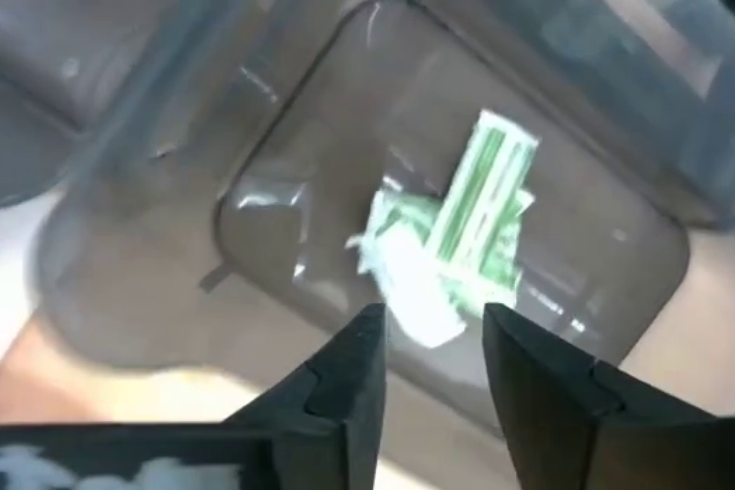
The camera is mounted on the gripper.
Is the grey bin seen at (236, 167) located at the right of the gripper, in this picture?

no

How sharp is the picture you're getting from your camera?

It's rather soft and blurry, especially toward the edges.

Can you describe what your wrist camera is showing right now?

I'm looking down into a translucent grey container with rounded corners, which holds a few crumpled green and white wrappers or scraps. Two dark gripper fingers reach in from the bottom of the view. Parts of other dark or translucent containers show near the edges, over a pale surface.

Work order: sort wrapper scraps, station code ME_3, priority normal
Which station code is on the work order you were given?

ME_3

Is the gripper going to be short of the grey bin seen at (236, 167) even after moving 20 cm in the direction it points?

no

